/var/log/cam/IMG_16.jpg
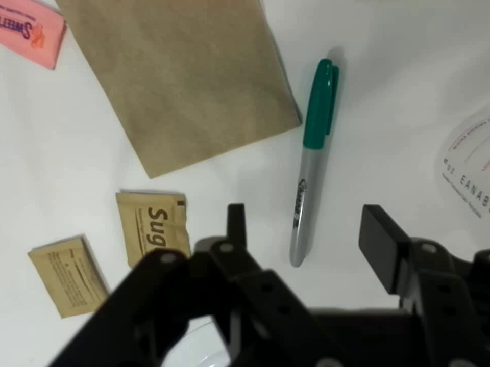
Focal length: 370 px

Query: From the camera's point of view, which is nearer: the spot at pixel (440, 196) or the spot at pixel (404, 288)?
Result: spot at pixel (404, 288)
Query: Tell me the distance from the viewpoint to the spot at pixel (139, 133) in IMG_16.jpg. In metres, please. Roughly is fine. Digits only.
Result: 0.24
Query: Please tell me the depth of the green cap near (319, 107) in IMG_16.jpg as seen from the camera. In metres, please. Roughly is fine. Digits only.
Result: 0.22
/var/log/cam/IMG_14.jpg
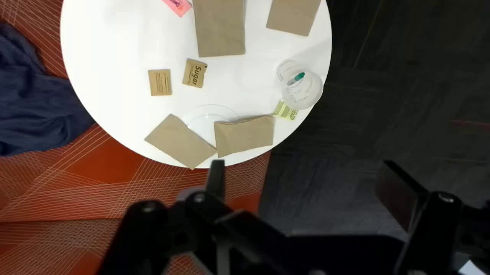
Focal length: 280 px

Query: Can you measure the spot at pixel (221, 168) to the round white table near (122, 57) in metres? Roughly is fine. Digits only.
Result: 0.57
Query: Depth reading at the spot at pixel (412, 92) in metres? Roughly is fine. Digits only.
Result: 1.70
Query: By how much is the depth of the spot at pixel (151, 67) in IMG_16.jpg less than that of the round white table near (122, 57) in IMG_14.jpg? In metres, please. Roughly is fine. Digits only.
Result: 0.39
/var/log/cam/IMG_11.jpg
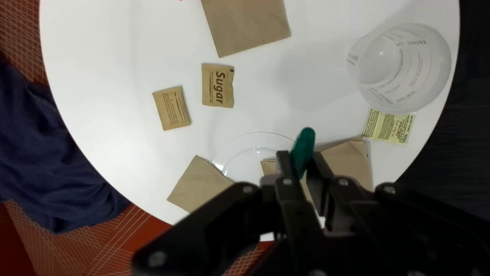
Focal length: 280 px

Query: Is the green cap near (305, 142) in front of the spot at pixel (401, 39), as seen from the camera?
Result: Yes
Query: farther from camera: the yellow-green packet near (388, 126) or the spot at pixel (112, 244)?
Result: spot at pixel (112, 244)
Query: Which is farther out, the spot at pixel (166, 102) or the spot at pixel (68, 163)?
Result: spot at pixel (68, 163)
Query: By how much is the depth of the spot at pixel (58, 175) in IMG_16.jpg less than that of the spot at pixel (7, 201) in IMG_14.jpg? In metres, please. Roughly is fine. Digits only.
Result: 0.85
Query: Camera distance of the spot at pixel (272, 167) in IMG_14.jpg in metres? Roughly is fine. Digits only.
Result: 1.88
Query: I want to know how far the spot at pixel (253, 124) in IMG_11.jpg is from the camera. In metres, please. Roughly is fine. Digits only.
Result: 0.44
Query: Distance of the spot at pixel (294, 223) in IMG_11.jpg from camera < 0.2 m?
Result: Yes
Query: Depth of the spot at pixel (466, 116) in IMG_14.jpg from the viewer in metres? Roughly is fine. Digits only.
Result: 1.87
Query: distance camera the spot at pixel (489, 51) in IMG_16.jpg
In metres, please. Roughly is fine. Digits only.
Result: 0.21
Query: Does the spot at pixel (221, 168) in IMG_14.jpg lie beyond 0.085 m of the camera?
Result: Yes
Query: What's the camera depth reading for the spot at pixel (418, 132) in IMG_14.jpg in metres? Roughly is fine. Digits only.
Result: 1.89
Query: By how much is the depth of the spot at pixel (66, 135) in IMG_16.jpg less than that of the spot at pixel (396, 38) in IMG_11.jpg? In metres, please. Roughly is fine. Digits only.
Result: 0.12
